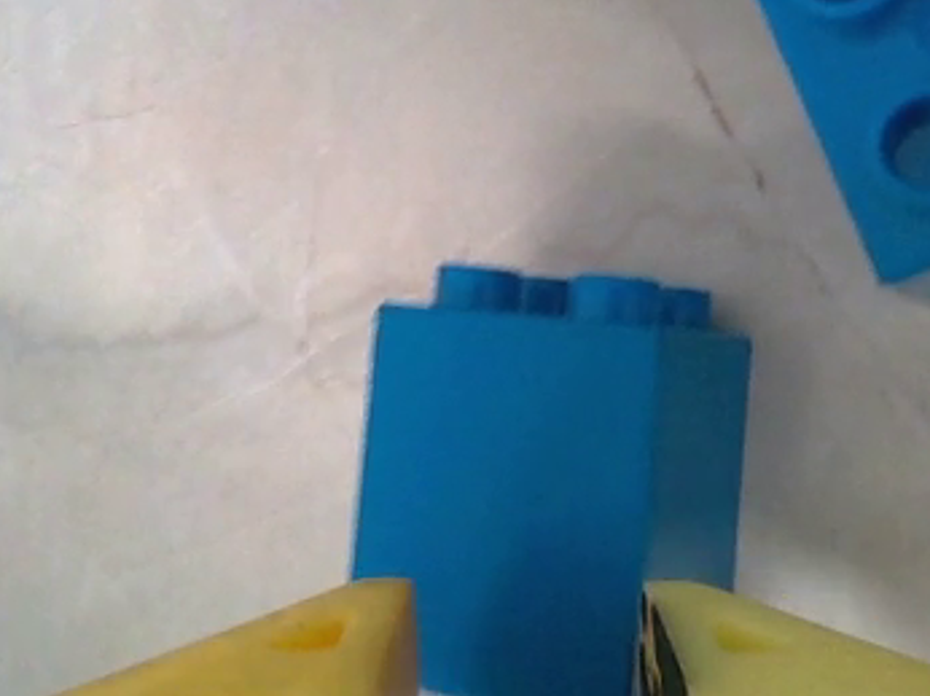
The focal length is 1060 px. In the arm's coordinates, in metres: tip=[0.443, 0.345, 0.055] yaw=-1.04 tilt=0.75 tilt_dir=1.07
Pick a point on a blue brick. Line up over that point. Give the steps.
Blue brick: pixel (557, 423)
Where the gripper would land: (548, 627)
Offset right in the picture ≈ 0.001 m
Offset up in the picture ≈ 0.018 m
Picture right, in the arm's axes = (cos(yaw), sin(yaw)) = (cos(-1.04), sin(-1.04)) = (0.506, -0.862)
Picture up, in the arm's axes = (-sin(yaw), cos(yaw)) = (0.862, 0.506)
Move = offset right · picture right + offset up · picture up = 0.001 · (0.506, -0.862) + 0.018 · (0.862, 0.506) = (0.016, 0.008) m
New position = tip + move = (0.443, 0.345) + (0.016, 0.008) = (0.459, 0.353) m
Distance to move = √(0.016² + 0.008²) = 0.018 m
Already lined up (within 0.02 m)? 0.018 < 0.02, so yes
